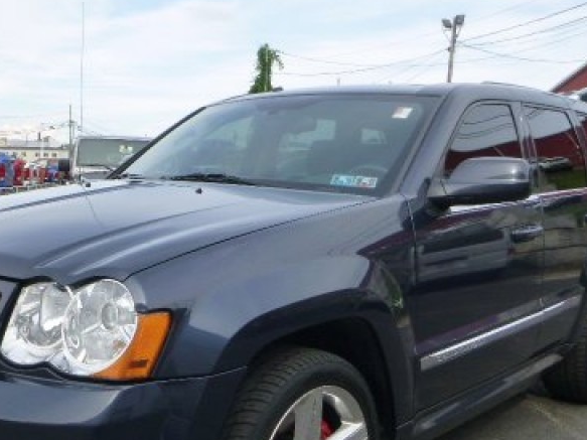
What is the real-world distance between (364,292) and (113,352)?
898 millimetres

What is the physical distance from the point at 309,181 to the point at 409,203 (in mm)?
456

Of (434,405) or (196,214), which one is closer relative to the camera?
(196,214)

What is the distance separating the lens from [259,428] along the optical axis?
210cm

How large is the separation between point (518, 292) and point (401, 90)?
3.36ft

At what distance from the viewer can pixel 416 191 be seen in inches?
115

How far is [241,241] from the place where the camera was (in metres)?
2.25

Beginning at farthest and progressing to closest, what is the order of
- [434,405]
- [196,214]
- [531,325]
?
1. [531,325]
2. [434,405]
3. [196,214]

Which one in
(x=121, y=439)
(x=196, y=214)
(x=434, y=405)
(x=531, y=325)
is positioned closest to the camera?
(x=121, y=439)

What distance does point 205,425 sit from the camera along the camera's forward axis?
198 centimetres

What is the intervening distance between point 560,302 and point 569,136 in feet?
3.14

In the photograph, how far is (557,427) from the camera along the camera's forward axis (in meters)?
4.23

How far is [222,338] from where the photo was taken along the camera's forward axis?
2.02 metres

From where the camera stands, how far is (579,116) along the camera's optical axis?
15.2 feet

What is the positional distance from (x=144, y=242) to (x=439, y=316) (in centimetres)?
125

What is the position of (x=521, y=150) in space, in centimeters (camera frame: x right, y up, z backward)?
(107, 32, -381)

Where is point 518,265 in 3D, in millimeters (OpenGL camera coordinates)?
(970, -200, -3482)

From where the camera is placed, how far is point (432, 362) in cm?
289

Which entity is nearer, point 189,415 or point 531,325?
point 189,415

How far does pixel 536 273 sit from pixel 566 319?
0.58m

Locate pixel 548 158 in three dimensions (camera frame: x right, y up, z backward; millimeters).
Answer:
(1262, 301, -4036)

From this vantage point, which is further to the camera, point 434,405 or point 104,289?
point 434,405

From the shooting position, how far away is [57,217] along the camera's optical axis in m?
2.48
